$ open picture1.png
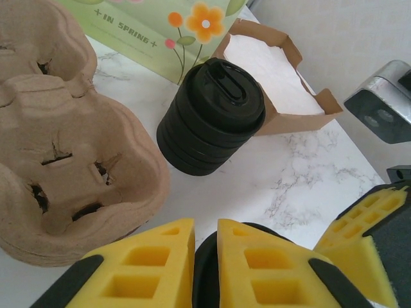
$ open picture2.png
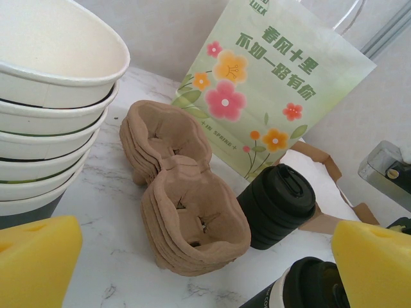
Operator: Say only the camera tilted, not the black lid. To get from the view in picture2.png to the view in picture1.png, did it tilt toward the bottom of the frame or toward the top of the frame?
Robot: Toward the bottom of the frame
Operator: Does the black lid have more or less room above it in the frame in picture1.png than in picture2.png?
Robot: Less
